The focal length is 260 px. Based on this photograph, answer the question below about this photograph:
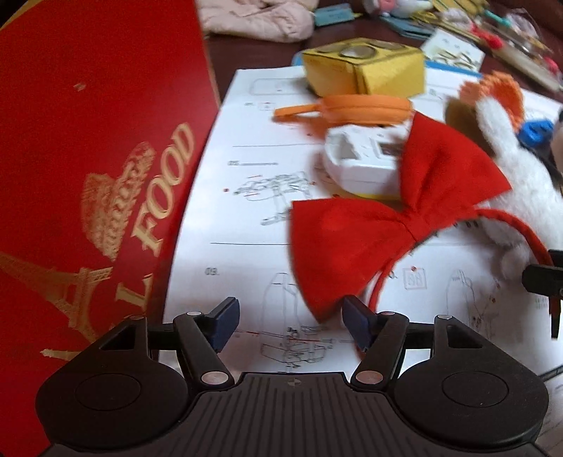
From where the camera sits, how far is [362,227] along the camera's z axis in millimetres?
154

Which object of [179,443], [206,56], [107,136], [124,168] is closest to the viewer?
[179,443]

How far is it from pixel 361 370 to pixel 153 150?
19.1cm

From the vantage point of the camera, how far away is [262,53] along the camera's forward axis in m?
0.443

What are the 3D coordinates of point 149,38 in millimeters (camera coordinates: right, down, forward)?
(-97, -136, 119)

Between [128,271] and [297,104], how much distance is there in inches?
10.08

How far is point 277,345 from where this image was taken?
0.171 meters

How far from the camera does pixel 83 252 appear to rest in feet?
0.353

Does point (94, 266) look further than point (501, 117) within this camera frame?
No

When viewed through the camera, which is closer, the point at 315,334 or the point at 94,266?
the point at 94,266

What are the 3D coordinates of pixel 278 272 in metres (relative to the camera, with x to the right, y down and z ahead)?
(-0.010, 0.026, 0.195)

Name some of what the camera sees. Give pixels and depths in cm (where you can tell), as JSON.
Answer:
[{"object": "bow", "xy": [387, 211]}, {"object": "orange pouch", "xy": [352, 105], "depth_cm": 19.3}]

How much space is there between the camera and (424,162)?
148 mm

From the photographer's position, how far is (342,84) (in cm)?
22.3

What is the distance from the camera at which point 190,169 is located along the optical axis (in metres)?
0.235

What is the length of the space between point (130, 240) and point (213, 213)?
85 mm

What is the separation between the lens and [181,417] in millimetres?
46

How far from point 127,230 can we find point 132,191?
26mm
